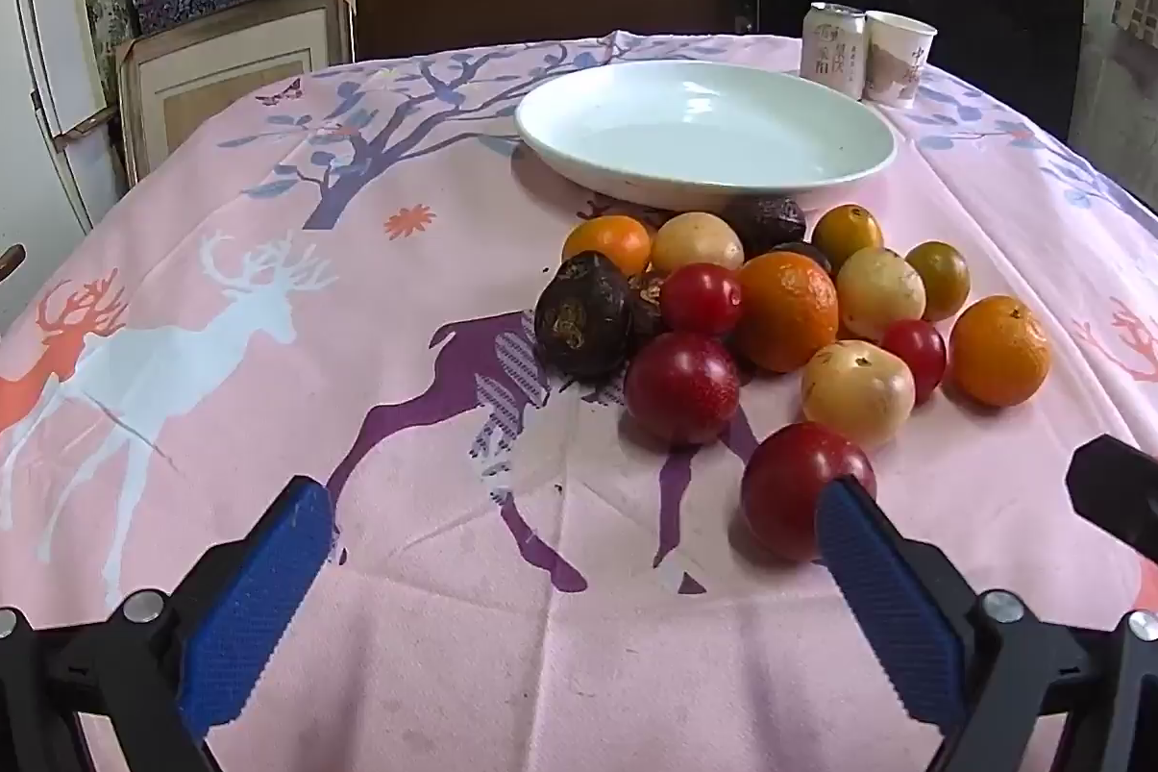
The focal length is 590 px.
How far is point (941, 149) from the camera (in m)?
0.40
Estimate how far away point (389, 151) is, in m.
0.42
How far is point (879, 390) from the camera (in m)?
0.18
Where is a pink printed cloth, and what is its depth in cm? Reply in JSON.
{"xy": [541, 680], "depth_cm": 13.9}
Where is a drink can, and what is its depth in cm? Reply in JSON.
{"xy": [834, 29], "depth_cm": 45.6}
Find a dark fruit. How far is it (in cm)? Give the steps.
Position in the image: (679, 385)
Edges: (625, 388), (739, 388)
Apparent size = 739 - 625 = 114 px
Actual size ≈ 3.8 cm
Distance = focal length · actual size / apparent size = 590 · 3.8 / 114 = 19.7 cm
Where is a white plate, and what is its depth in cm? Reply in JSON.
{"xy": [653, 134], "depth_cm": 41.6}
